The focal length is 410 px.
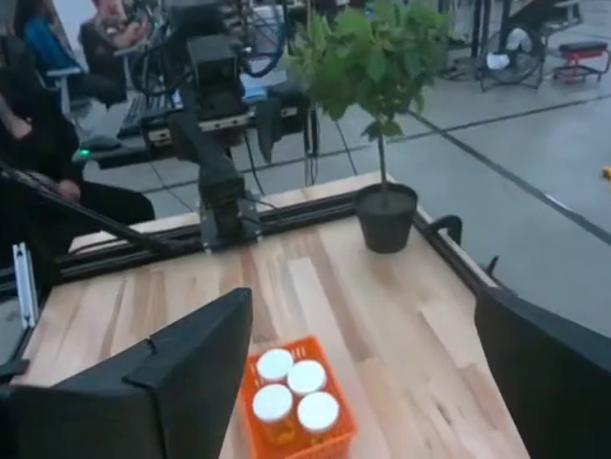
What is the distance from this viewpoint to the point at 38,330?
0.722m

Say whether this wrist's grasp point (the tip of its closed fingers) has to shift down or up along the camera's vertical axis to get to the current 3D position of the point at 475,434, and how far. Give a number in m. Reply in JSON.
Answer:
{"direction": "down", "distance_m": 0.220}

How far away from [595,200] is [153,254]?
238.1cm

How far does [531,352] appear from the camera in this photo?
0.079 metres

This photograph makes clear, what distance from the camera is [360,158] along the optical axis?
2.885m

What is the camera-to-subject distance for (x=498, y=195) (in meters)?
2.420

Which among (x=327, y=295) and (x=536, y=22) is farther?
(x=536, y=22)

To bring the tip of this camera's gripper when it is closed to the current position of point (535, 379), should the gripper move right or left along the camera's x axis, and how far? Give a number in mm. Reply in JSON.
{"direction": "right", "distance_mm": 29}

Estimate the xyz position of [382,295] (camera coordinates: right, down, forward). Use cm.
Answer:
(12.9, 10.9, 68.4)

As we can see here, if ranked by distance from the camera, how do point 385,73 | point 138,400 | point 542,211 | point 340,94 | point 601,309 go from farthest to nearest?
point 542,211 > point 601,309 > point 340,94 > point 385,73 > point 138,400

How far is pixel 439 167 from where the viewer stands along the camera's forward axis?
2.800 m

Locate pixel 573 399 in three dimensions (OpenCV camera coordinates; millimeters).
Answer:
(46, 29, 68)

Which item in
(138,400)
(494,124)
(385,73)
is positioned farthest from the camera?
(494,124)

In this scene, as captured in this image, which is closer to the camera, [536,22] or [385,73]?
[385,73]

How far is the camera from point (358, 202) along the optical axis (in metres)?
0.770

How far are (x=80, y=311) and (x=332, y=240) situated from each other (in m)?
0.479

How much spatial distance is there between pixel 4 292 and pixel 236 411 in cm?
56.6

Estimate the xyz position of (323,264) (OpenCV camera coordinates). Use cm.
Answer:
(3.6, 6.5, 77.5)

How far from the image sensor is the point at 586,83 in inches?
144.51

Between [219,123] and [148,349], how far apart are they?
435mm

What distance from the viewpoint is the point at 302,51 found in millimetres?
563

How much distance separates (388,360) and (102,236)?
27.04 inches

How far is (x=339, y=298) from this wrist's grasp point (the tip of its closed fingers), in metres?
0.594

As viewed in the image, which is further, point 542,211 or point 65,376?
point 542,211

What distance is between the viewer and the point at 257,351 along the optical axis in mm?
622

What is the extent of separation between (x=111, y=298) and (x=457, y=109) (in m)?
3.455

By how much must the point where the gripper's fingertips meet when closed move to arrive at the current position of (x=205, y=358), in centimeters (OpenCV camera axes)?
(-3.4, 0.4, -3.2)
